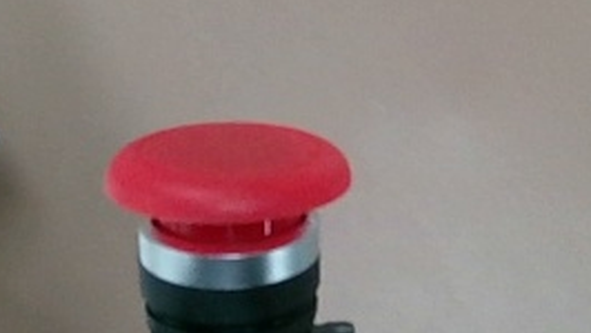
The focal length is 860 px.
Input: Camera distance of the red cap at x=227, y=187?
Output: 142 mm
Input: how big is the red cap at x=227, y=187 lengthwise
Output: 42 mm
